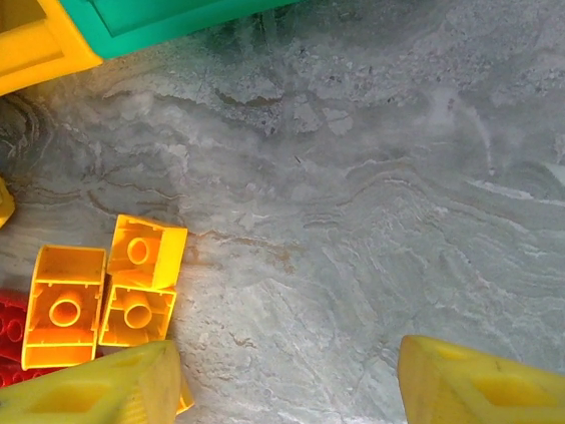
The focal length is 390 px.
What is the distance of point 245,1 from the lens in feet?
0.570

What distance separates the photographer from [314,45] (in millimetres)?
195

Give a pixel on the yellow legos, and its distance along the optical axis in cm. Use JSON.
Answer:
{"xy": [114, 288], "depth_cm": 19.1}

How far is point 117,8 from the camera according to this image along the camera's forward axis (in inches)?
7.32

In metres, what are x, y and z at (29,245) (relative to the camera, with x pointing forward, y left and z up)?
(0.259, 0.168, -0.022)

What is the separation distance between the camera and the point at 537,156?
156 millimetres

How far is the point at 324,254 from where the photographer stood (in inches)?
7.33

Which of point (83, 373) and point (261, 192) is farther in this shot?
point (261, 192)

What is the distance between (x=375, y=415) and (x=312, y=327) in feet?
0.153

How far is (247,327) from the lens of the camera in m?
0.198

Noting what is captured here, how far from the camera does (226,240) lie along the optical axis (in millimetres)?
206

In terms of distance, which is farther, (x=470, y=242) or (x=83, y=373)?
(x=470, y=242)

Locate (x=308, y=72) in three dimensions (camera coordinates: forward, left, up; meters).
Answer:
(0.195, -0.013, 0.070)

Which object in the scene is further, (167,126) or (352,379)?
(167,126)

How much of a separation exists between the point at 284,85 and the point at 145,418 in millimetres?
165

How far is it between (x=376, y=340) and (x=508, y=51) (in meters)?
0.137

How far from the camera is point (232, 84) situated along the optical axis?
0.210 m

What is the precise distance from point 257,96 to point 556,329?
16.9 cm
